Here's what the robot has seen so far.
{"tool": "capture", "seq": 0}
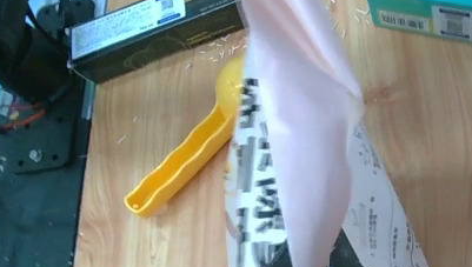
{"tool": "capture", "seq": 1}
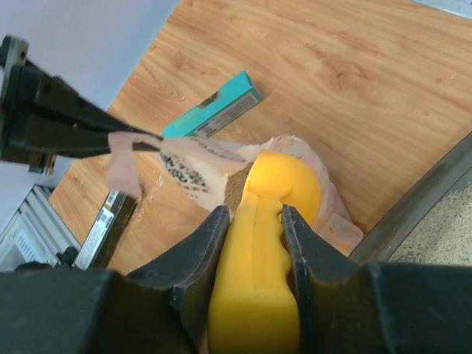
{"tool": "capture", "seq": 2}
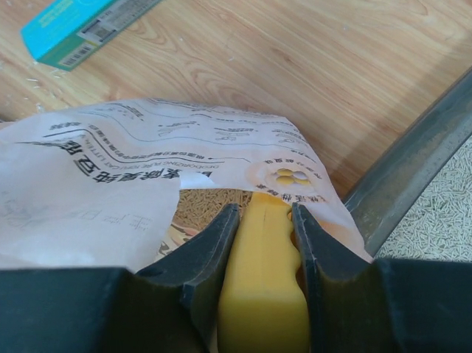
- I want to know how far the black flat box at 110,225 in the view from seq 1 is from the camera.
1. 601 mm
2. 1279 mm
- 1
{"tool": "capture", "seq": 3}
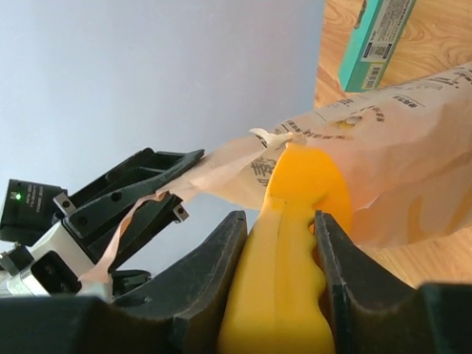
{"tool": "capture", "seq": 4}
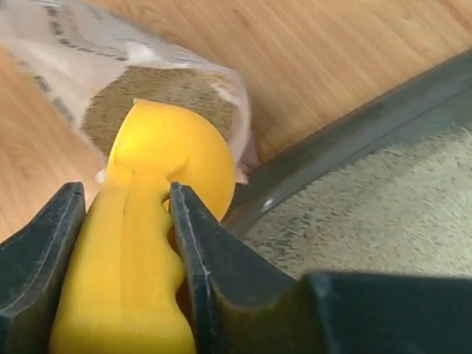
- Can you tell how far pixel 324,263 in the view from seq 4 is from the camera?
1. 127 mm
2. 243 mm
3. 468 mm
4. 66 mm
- 3
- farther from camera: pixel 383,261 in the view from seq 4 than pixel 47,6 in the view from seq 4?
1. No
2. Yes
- 2
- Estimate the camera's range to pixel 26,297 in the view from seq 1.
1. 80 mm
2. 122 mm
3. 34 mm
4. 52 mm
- 3
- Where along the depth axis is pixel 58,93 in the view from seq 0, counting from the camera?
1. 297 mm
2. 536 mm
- 2
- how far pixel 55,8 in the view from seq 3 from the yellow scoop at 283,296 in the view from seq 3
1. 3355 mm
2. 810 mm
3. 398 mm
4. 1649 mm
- 2
